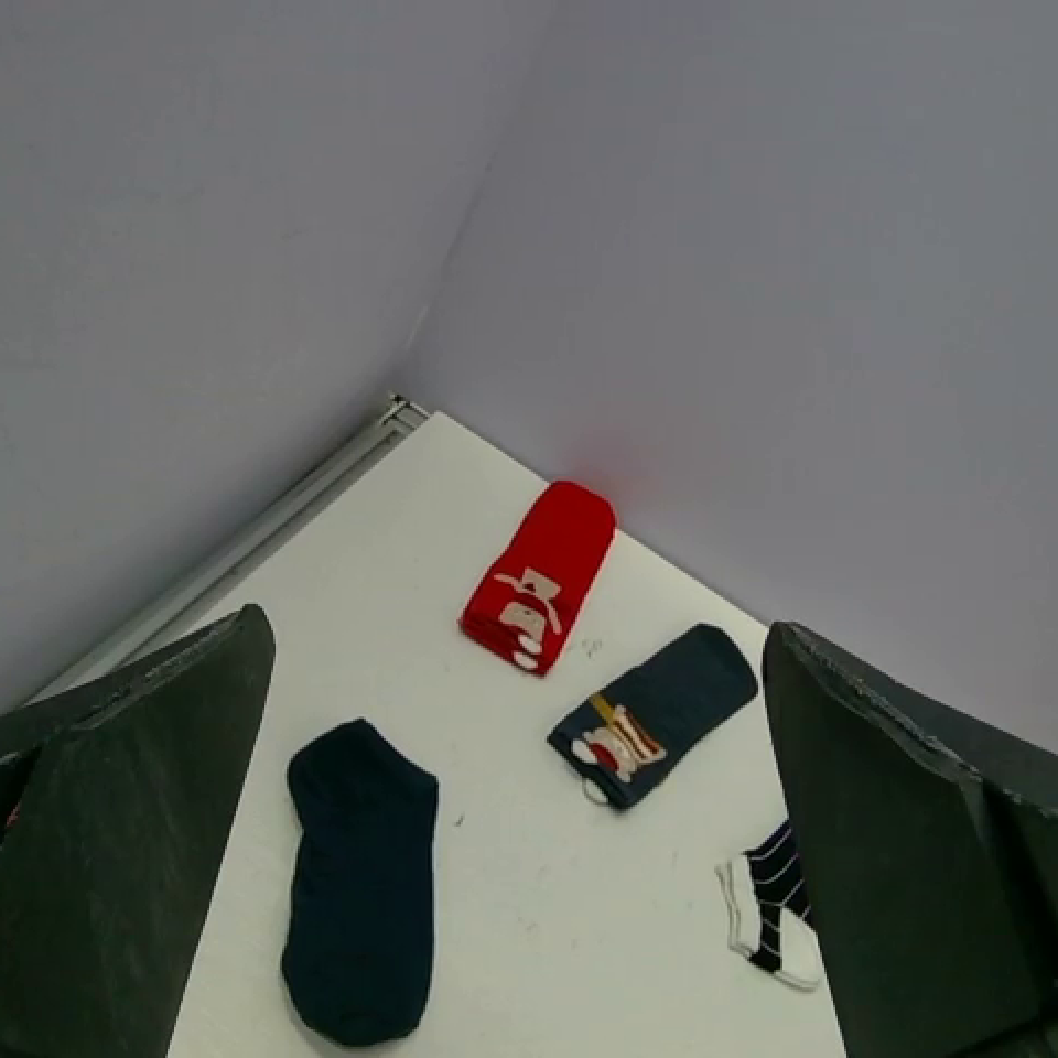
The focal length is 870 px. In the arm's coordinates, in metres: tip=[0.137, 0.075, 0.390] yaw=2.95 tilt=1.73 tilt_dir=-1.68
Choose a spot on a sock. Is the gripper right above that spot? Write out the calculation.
Sock: at (360, 948)
Spot straight below the gripper: below the image
Offset right in the image ≈ 0.077 m
Offset up in the image ≈ 0.111 m
Image right, in the arm's axes = (cos(yaw), sin(yaw)) = (cos(2.95), sin(2.95)) = (-0.982, 0.190)
Image up, in the arm's axes = (-sin(yaw), cos(yaw)) = (-0.190, -0.982)
Move = offset right * image right + offset up * image up = 0.077 * (-0.982, 0.190) + 0.111 * (-0.190, -0.982) = (-0.097, -0.094) m
New position = tip + move = (0.137, 0.075) + (-0.097, -0.094) = (0.040, -0.019) m
Distance to move = sqrt((-0.097)^2 + (-0.094)^2) = 0.135 m
Lined up (within 0.02 m)? 0.135 >= 0.02, so no
